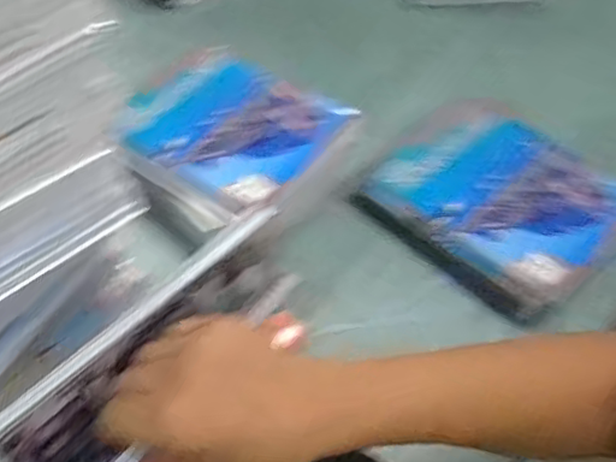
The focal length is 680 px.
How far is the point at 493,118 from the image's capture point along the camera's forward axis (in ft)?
2.264

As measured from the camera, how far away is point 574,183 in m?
0.628

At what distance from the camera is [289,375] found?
338 mm

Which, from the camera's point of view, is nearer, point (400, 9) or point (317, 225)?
point (317, 225)

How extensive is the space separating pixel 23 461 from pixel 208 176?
303 millimetres

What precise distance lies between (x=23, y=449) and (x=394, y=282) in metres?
0.346

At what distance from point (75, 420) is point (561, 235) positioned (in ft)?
1.379

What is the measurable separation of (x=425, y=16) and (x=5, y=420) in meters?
0.732

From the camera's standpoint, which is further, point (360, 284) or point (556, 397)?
point (360, 284)

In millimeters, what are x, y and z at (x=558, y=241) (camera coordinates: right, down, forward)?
(210, 9, 587)

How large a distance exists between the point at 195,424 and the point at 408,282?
0.322 m

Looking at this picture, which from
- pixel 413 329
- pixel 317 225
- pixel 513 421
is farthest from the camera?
pixel 317 225

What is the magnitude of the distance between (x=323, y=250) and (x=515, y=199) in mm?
175

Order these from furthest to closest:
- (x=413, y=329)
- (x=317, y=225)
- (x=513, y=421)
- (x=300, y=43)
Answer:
1. (x=300, y=43)
2. (x=317, y=225)
3. (x=413, y=329)
4. (x=513, y=421)

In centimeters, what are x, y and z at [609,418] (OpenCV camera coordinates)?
(17.0, 10.6, 39.7)

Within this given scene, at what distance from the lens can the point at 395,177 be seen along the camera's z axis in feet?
2.063

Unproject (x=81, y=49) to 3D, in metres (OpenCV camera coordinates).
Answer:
(-0.112, -0.090, 0.333)

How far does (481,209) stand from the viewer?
0.605m

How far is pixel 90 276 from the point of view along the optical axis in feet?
1.581

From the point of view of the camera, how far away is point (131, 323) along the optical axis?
362mm

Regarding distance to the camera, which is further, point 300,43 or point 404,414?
point 300,43

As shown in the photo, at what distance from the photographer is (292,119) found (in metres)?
0.621

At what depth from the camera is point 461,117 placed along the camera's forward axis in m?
0.698
